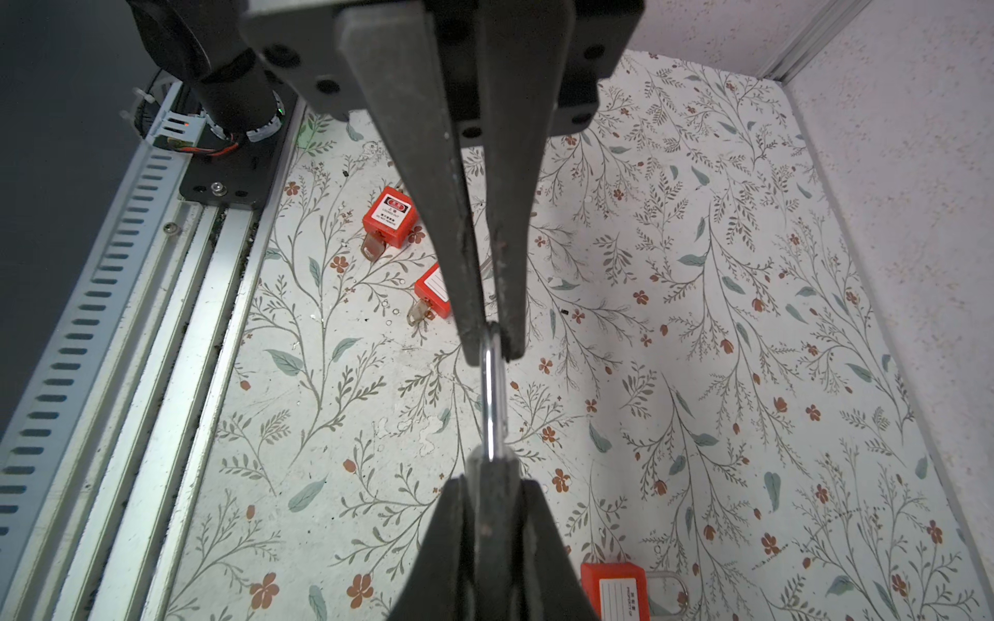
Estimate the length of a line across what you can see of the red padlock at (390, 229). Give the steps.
True size ≈ 4.3 cm
Opposite edges: (365, 214), (405, 238)
Size in pixels = √((405 - 365)² + (238 - 214)²) = 47 px
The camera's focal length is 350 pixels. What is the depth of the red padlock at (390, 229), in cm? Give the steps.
Depth = focal length × true size / size in pixels = 350 × 4.3 / 47 = 32.0 cm
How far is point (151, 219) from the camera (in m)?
0.311
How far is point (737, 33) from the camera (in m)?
0.584
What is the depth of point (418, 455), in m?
0.286
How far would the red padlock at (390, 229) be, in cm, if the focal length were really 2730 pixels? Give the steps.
Depth = focal length × true size / size in pixels = 2730 × 4.3 / 47 = 249.8 cm
